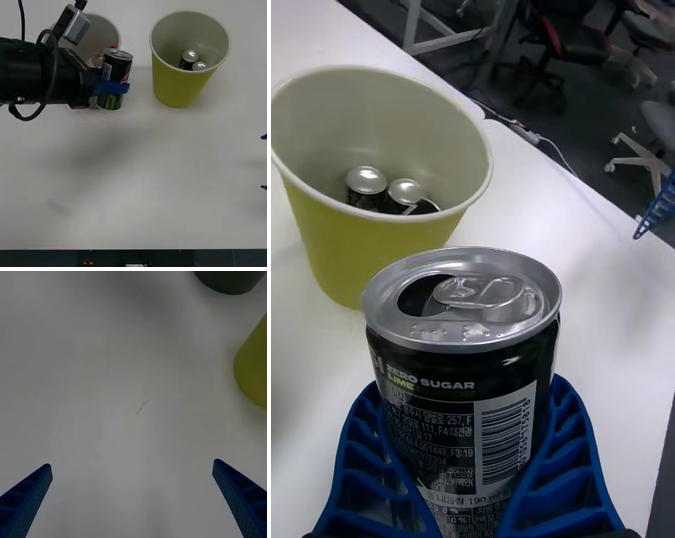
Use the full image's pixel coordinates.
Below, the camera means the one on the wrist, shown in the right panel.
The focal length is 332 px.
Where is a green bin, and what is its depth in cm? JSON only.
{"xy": [330, 236], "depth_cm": 29.5}
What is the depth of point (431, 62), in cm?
239.2
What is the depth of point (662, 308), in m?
0.629
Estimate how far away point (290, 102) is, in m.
0.304
